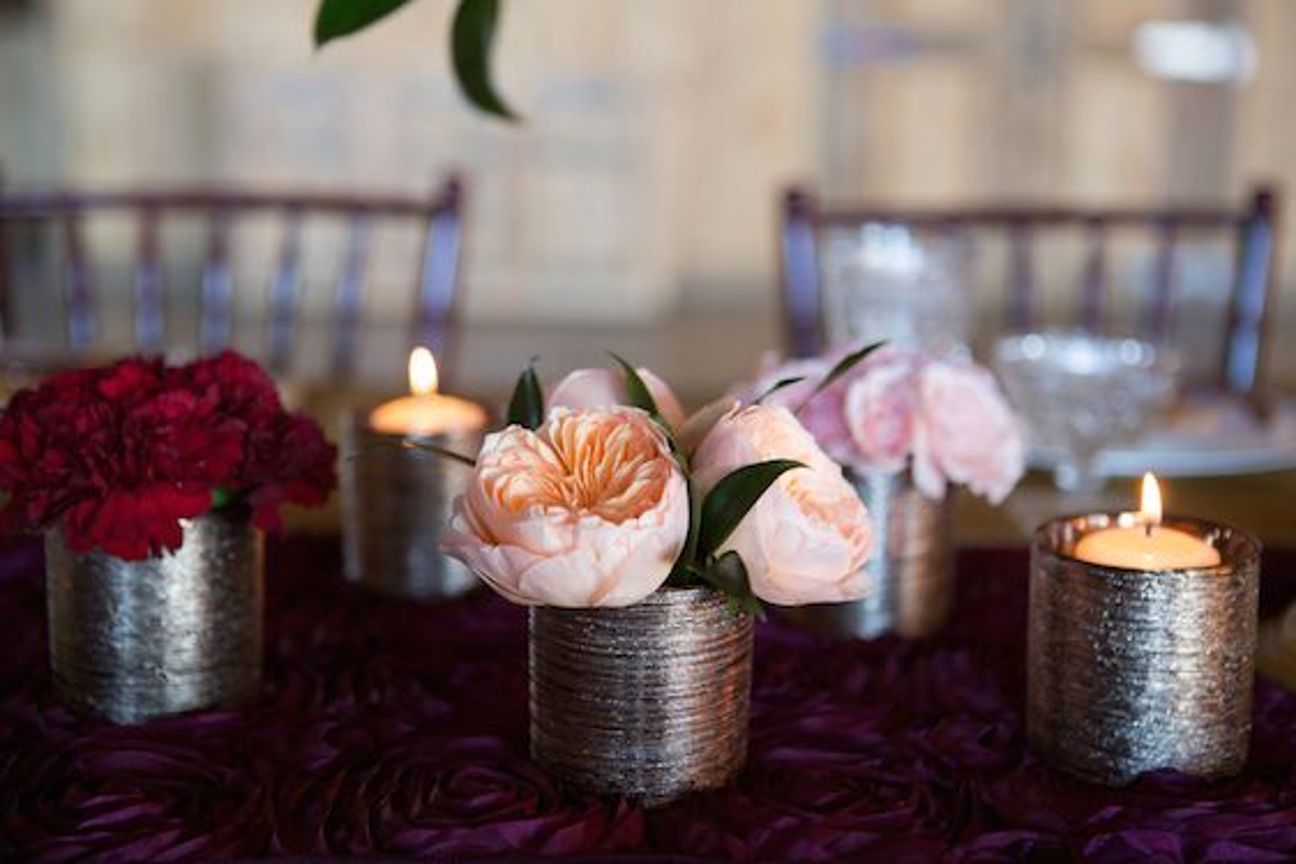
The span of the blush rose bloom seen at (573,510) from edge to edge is 79 mm.
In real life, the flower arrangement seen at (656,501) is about 130 mm long.
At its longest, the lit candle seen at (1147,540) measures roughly 49 mm.
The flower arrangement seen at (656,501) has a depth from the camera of 850 mm.
